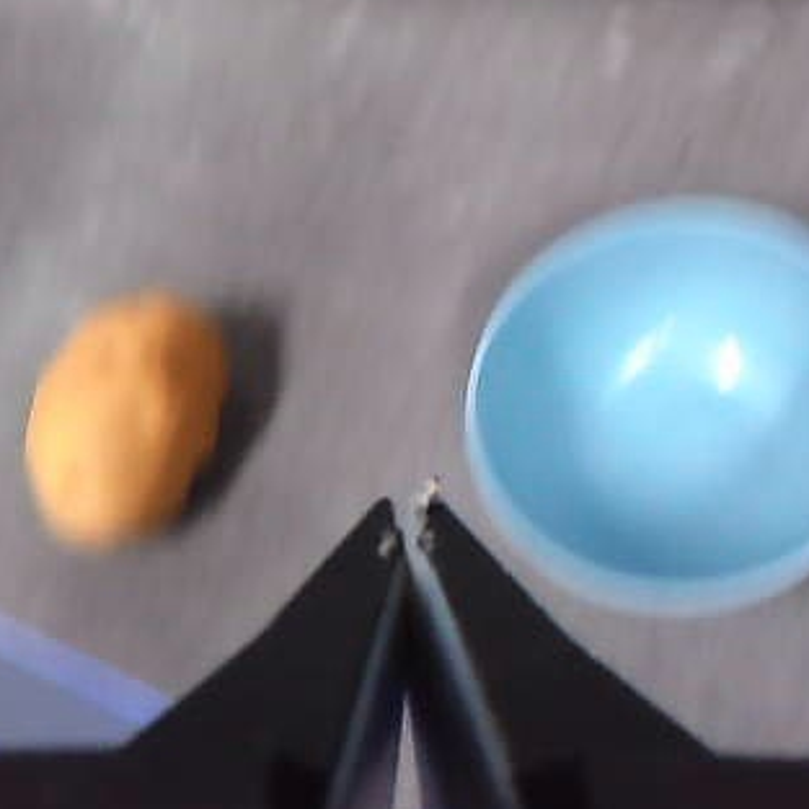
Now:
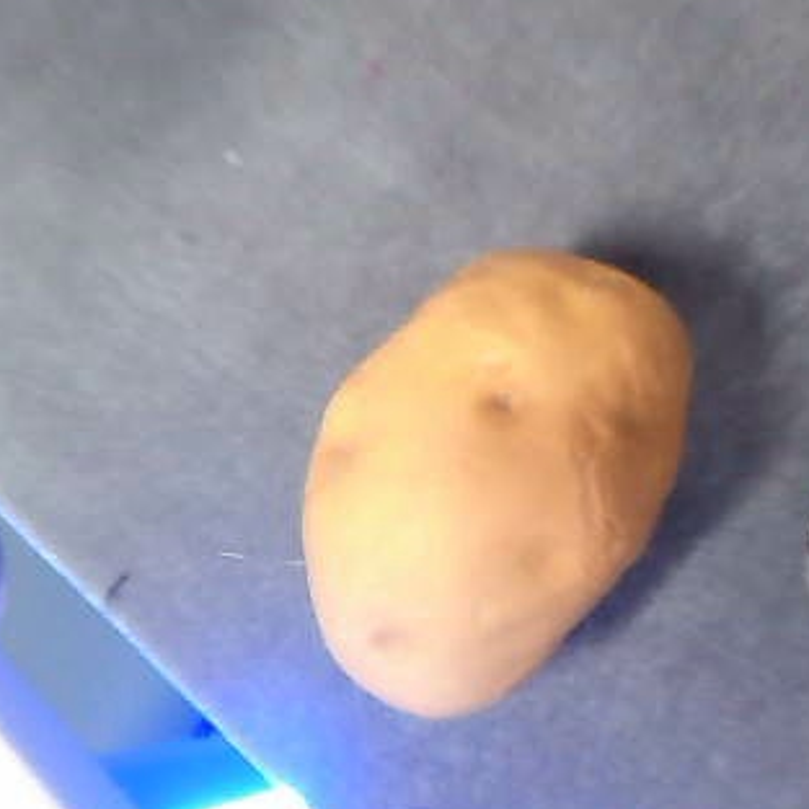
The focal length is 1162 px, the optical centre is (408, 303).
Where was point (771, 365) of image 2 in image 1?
[280, 343]
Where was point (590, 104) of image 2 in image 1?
[183, 248]
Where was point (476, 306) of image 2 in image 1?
[101, 315]
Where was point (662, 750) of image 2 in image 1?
[248, 548]
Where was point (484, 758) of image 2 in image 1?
[159, 592]
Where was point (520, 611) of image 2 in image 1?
[131, 443]
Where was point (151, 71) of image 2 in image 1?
out of view
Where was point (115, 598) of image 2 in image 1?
out of view
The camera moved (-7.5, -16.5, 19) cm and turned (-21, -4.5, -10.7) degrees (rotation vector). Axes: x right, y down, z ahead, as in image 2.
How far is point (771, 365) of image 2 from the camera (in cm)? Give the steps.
Match in image 1: (280, 343)
Lens distortion: small
Without the rotation = (280, 343) rotated by (21, 4.5, 10.7) degrees = (403, -112)
Disparity in y = -112 − 365 = -477 px
Pixels from centre = -112 − 303 = -415 px
Depth = (focal length × move down − pixels from centre × move ahead) / disparity = (1162 × (-16.5) − (-415) × 19) / (-477) = (-19173 − (-7885)) / (-477) = -11288 / (-477) = 23.7 cm
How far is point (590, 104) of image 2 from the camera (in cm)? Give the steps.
Match in image 1: (183, 248)
Lens distortion: small
Without the rotation = (183, 248) rotated by (21, 4.5, 10.7) degrees = (317, -239)
Disparity in y = -239 − 104 = -343 px
Pixels from centre = -239 − 303 = -542 px
Depth = (focal length × move down − pixels from centre × move ahead) / disparity = (1162 × (-16.5) − (-542) × 19) / (-343) = (-19173 − (-10298)) / (-343) = -8875 / (-343) = 25.9 cm
